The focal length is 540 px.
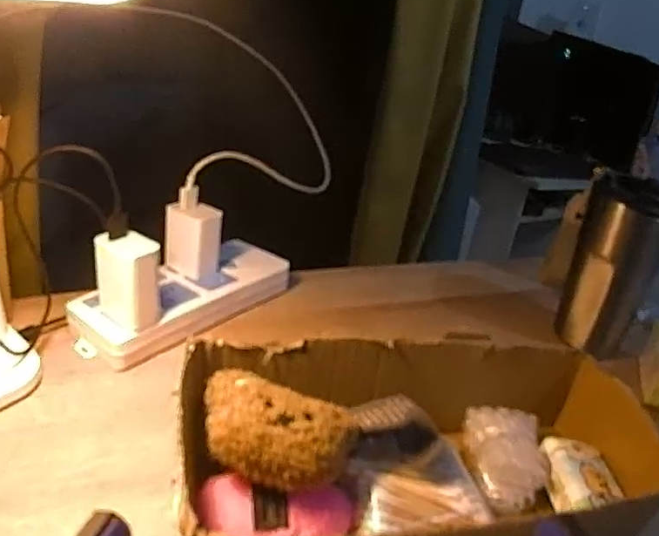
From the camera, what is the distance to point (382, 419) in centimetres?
25.3

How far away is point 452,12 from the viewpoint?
88.0 centimetres

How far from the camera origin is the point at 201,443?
0.247 m

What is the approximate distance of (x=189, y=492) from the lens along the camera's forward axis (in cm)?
20.0

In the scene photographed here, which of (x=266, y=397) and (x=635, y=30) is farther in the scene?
(x=635, y=30)

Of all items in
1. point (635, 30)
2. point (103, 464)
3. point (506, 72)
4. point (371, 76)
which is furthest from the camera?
point (635, 30)

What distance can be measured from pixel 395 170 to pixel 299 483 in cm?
83.1

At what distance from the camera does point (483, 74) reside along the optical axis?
3.399 ft

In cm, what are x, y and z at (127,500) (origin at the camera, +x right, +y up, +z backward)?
(-10.9, -11.9, -24.8)

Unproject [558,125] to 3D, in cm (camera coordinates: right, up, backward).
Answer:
(79.5, 53.2, -172.6)

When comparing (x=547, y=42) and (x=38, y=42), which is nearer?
(x=38, y=42)

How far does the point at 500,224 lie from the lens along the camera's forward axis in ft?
4.112

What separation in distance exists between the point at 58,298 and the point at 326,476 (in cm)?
31.2

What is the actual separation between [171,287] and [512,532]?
1.011 feet

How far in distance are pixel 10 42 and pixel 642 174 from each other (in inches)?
23.99

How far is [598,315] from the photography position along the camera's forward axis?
1.453 ft

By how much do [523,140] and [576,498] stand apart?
1.655 meters

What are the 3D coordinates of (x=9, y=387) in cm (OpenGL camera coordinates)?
(-20.7, -6.8, -29.3)

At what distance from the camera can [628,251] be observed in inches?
16.16

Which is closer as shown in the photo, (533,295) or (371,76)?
(533,295)

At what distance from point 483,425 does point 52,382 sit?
283 mm

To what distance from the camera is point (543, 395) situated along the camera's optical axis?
337mm

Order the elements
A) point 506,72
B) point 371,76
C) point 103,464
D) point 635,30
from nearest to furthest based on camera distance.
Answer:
point 103,464
point 371,76
point 506,72
point 635,30
